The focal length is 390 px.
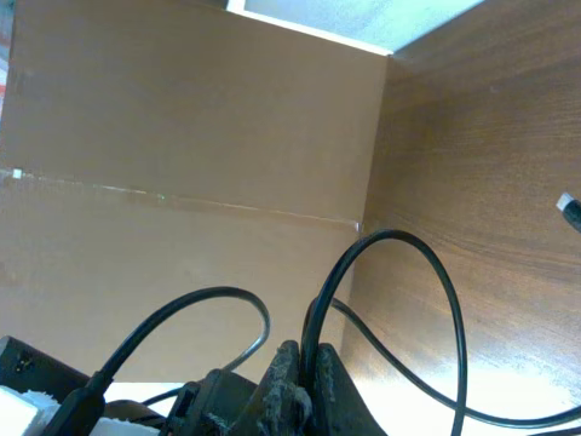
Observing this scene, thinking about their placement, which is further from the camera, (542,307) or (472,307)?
(472,307)

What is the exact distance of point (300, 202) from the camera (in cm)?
92.0

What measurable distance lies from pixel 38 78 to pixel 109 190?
24.7 cm

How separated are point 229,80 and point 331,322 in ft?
2.018

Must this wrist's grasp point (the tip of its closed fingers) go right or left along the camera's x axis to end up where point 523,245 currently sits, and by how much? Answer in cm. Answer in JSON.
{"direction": "right", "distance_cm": 30.3}

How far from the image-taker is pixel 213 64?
84.9cm

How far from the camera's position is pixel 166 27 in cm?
82.2

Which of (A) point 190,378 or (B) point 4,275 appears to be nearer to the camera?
(B) point 4,275

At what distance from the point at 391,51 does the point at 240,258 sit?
1.970 feet

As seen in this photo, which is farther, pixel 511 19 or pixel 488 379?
pixel 511 19

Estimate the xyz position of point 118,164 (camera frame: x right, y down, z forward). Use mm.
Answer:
(-353, -111, 826)

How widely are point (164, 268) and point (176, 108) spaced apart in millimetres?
341

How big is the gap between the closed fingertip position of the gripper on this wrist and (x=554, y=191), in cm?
49.6

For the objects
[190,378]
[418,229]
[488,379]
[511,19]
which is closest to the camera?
[488,379]

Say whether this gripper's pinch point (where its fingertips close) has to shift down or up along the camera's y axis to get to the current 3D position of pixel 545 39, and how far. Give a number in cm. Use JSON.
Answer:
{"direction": "up", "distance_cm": 27.6}

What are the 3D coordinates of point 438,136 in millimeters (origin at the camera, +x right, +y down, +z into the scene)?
(274, -151, 709)

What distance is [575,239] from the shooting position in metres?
0.433

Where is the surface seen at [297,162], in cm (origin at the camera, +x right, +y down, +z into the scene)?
(1.7, -12.7, 90.9)

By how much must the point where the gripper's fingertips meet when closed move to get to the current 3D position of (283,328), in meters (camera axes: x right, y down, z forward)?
(-0.020, 0.229, 0.846)

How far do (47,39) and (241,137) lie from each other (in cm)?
40.8

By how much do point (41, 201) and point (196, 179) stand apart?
0.300 meters

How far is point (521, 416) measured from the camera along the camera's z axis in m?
0.473

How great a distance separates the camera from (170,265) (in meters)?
0.866

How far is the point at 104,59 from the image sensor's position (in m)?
0.802

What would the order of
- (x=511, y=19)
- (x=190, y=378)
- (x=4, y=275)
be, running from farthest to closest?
(x=190, y=378), (x=4, y=275), (x=511, y=19)

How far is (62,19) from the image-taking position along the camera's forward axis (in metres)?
0.780

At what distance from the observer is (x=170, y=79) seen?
32.80 inches
